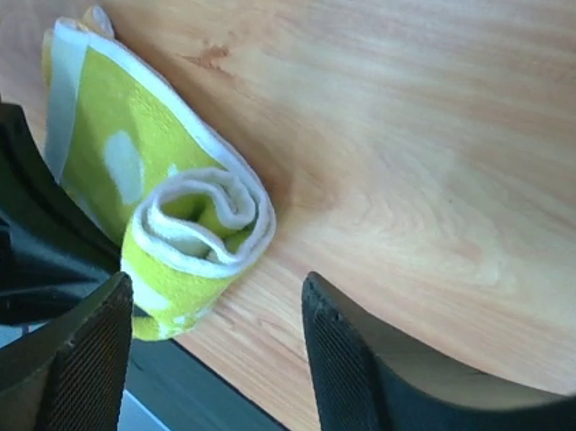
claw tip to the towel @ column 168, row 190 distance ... 2.1 inches
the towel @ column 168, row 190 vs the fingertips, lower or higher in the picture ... higher
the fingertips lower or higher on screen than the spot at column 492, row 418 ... higher
